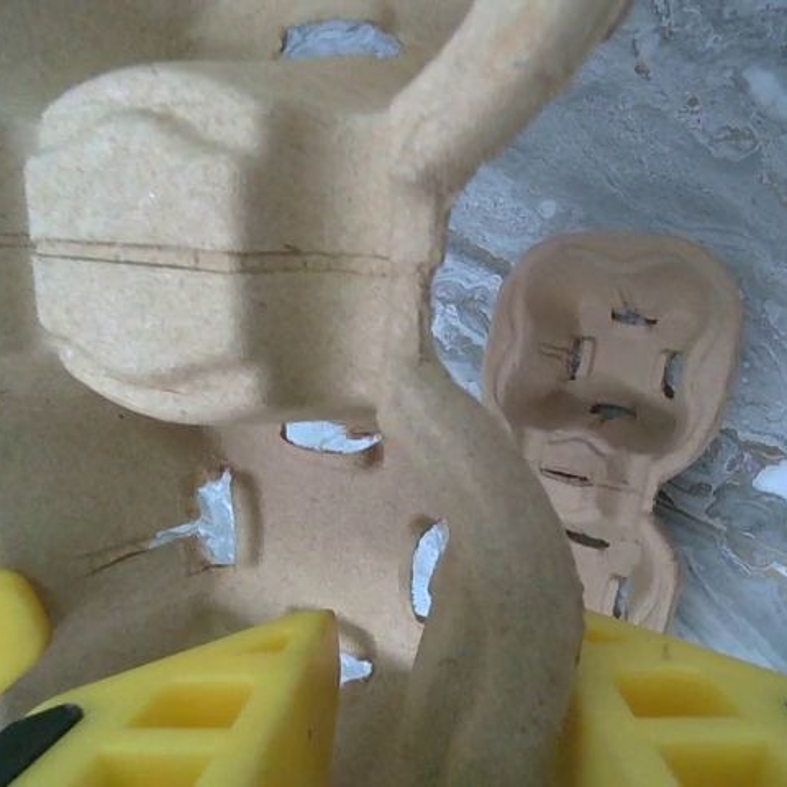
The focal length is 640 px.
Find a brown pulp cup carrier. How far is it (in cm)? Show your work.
Pixel: (615, 340)
Edges: (483, 388), (706, 444)
Span in pixels = √((706 - 483)² + (444 - 388)²) = 230 px
Physical span ≈ 10.1 cm
Depth = focal length × physical span / span in pixels = 640 × 10.1 / 230 = 28.1 cm
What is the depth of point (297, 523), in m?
0.12
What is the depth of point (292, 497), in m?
0.12
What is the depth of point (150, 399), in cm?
7.5
